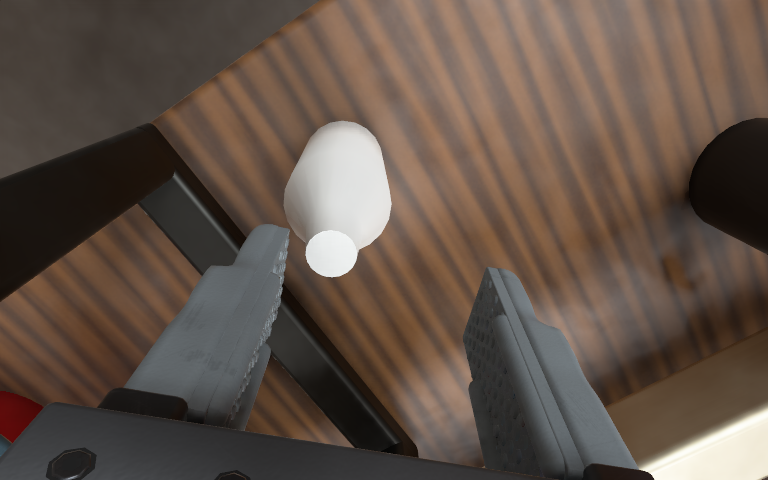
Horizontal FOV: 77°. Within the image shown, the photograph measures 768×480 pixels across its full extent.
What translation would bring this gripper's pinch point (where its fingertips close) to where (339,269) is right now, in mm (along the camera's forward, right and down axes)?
(-1, -13, -5)

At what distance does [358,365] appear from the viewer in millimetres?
323

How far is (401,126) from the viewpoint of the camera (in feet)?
0.867

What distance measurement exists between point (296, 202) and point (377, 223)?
0.103 feet

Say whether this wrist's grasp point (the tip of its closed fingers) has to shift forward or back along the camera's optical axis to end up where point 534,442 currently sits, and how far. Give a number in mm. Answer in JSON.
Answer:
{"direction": "back", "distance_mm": 63}

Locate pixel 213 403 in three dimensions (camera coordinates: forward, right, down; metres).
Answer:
(0.079, -0.028, 0.027)

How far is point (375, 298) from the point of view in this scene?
0.998ft

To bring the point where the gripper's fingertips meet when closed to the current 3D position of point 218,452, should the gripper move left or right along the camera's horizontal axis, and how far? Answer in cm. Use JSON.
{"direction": "left", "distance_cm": 1.9}

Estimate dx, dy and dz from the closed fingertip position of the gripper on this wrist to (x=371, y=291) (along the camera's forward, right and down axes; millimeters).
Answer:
(149, -7, 18)

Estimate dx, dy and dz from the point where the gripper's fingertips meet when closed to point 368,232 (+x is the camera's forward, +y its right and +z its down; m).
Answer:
(0.023, -0.005, -0.017)

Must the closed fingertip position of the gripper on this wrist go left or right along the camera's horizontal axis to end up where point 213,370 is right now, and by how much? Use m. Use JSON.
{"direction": "left", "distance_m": 0.029}

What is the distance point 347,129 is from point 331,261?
10.7 centimetres

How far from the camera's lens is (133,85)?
3.115ft

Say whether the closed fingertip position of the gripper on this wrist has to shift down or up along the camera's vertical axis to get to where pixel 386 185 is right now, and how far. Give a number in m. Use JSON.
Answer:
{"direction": "up", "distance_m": 0.036}

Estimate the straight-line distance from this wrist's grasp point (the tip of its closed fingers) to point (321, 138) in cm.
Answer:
9.7

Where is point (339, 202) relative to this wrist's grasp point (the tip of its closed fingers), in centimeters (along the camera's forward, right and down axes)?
(1.3, -1.4, -2.7)

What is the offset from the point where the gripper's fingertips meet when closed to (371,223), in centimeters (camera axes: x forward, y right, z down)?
(2.4, -0.4, -2.1)

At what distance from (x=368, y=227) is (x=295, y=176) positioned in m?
0.038

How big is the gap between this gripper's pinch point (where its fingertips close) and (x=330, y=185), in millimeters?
43

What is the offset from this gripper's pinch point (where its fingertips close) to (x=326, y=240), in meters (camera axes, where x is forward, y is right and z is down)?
(-0.005, -0.017, -0.014)
